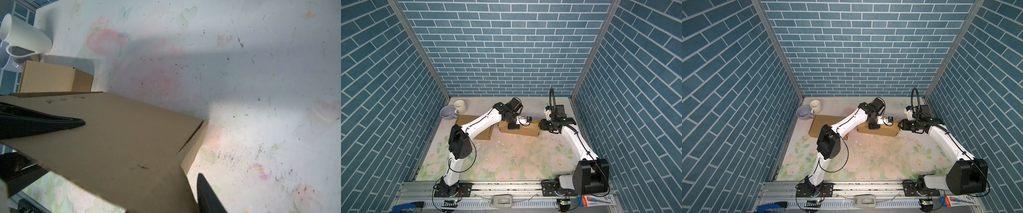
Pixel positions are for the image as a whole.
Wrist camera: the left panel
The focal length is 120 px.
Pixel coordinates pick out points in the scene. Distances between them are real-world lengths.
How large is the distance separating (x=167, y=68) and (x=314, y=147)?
11.33 inches

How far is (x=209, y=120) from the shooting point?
23.9cm

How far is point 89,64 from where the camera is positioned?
37.9 centimetres

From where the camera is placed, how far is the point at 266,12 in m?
0.22

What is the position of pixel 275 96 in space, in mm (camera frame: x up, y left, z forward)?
(24, -174, 206)

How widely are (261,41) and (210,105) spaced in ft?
0.47

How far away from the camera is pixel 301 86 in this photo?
19.4cm

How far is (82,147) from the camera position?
0.11 m

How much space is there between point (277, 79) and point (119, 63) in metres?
0.36

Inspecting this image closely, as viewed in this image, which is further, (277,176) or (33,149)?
(277,176)

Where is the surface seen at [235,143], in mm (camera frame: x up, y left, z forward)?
(-55, -114, 221)

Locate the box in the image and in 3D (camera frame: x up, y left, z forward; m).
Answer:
[120,137], at (-0.028, 0.061, 0.137)

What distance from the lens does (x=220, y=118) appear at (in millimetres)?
233

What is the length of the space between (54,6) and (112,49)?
15.39 inches

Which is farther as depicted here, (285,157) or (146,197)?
(285,157)

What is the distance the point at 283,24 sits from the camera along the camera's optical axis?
210 mm

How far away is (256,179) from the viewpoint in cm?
20.5

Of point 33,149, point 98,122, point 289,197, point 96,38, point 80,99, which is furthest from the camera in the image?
point 96,38
